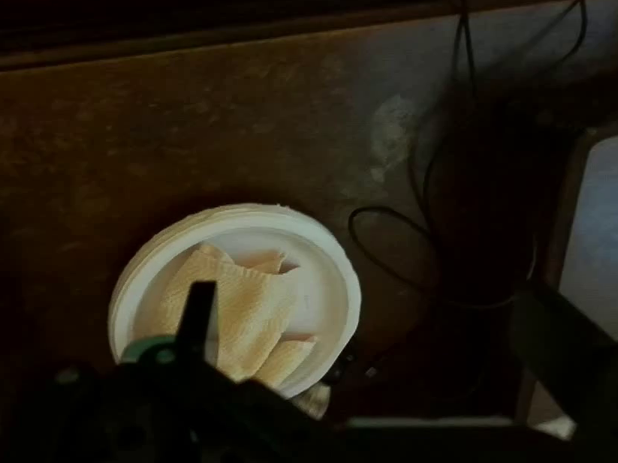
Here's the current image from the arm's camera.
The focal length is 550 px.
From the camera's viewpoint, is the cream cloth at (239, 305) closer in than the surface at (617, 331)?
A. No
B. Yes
B. Yes
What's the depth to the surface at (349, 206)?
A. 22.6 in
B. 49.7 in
A. 22.6 in
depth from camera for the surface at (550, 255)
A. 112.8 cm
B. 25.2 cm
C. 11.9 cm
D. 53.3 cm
D. 53.3 cm
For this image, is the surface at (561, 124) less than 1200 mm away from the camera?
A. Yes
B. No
A. Yes
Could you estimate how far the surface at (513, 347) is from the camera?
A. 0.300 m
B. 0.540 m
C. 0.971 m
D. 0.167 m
D. 0.167 m
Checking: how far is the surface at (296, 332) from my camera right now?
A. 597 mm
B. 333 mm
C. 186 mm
A. 597 mm
